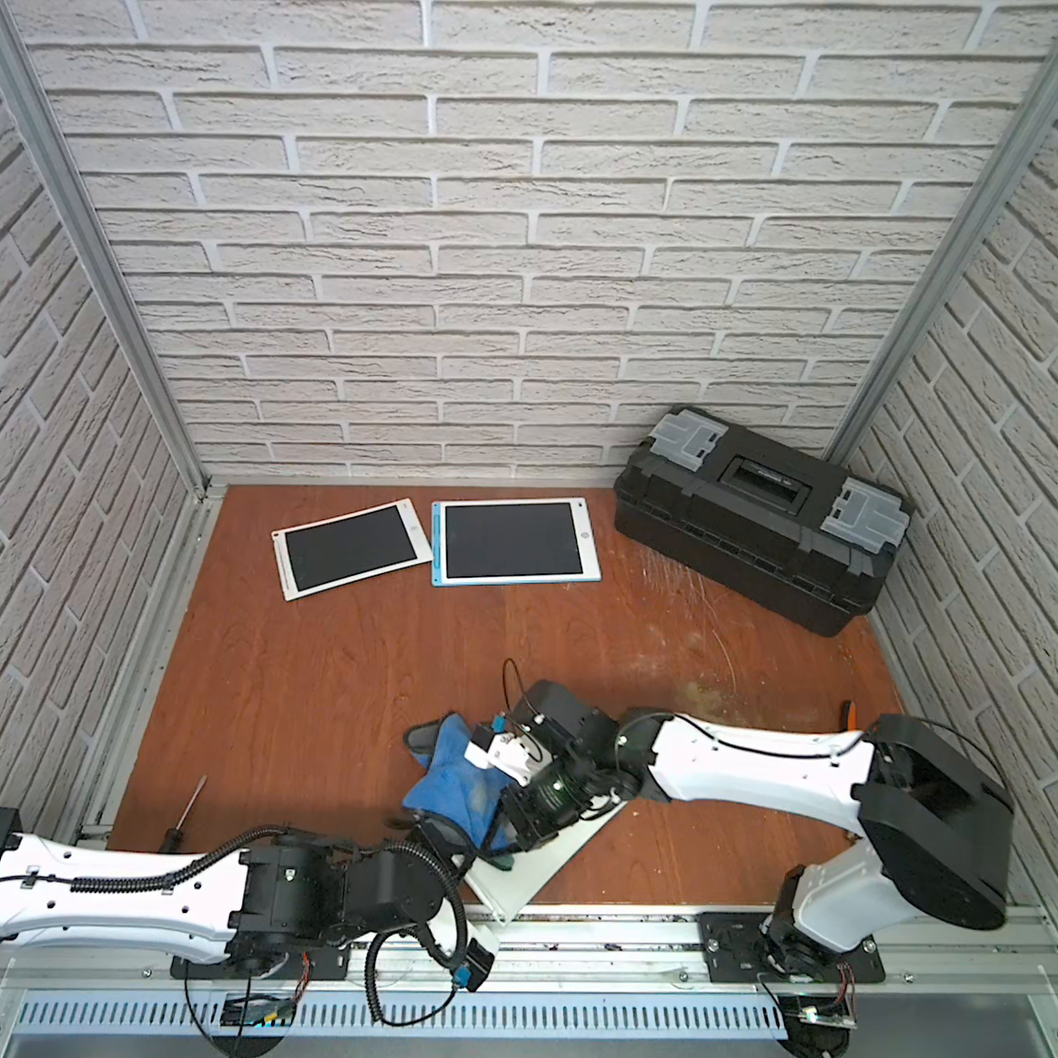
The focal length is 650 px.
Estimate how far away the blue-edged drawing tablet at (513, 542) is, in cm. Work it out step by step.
Physical span ~ 29.2 cm
Edges: (430, 544), (596, 539)
Span in pixels = sqrt((596 - 430)**2 + (544 - 539)**2) = 166 px
Depth = focal length * physical span / span in pixels = 650 * 29.2 / 166 = 114.3 cm
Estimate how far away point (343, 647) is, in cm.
101.2
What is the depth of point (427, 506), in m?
1.194
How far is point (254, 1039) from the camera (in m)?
0.710
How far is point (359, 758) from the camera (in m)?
0.894
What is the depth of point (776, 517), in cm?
95.2
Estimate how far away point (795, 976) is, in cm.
71.9
